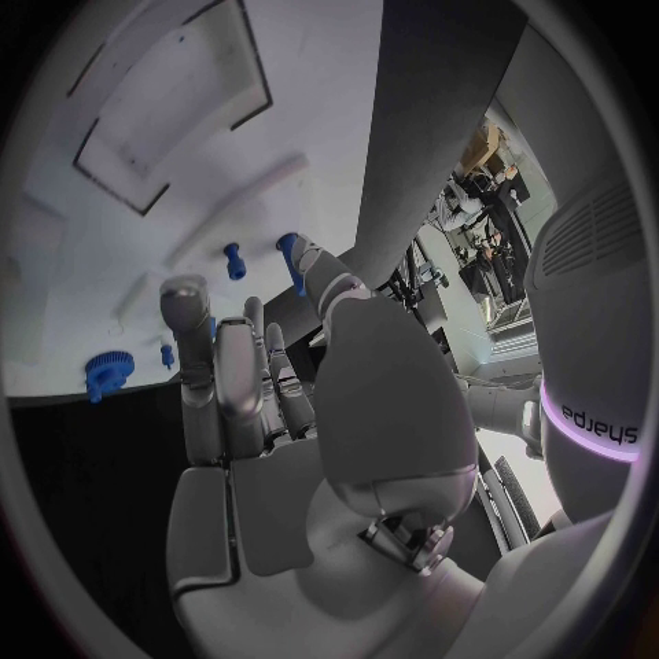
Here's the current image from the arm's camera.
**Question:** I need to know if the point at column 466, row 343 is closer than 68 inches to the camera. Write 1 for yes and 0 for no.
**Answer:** 0

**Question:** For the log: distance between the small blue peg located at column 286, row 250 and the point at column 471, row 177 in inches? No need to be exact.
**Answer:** 113

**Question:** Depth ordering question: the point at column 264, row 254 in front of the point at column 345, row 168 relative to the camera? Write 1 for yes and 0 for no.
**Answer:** 0

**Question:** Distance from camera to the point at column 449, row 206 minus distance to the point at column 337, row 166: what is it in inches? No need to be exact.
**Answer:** 74

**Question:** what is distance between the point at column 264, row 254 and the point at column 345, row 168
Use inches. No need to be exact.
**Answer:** 3

